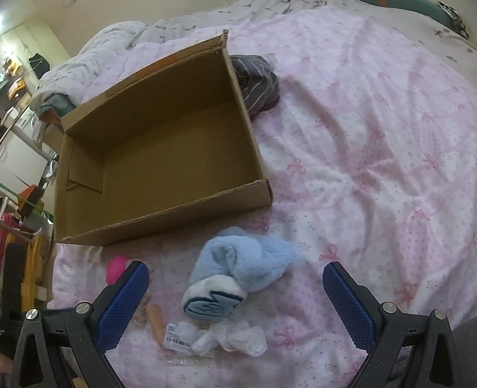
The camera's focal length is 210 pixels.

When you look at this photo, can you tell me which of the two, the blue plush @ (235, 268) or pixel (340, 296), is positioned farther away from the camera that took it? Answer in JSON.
{"answer": "blue plush @ (235, 268)"}
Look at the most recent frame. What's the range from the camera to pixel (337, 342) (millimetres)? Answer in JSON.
{"answer_mm": 139}
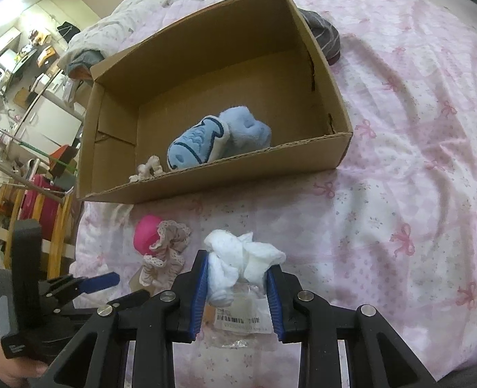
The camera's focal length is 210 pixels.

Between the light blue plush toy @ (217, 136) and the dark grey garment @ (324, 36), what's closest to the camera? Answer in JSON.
{"answer": "light blue plush toy"}
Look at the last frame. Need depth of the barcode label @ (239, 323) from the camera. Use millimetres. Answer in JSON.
{"answer_mm": 151}
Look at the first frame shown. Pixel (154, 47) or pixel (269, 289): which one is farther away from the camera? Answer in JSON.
{"answer": "pixel (154, 47)"}
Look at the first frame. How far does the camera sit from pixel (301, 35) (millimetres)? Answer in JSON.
{"answer_mm": 465}
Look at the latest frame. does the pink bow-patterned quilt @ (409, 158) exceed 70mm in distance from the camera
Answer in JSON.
{"answer": true}
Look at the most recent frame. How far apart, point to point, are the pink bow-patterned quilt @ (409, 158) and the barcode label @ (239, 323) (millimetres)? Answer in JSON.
{"answer_mm": 229}
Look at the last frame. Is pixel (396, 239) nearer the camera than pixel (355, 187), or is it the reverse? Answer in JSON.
{"answer": "pixel (396, 239)"}
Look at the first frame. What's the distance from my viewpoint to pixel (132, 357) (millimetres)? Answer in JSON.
{"answer_mm": 166}
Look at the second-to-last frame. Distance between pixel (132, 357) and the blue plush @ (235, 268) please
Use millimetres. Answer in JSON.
{"answer_mm": 184}
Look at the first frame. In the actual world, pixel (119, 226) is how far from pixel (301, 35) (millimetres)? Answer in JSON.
{"answer_mm": 645}
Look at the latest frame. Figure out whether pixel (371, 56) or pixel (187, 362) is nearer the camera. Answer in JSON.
{"answer": "pixel (187, 362)"}
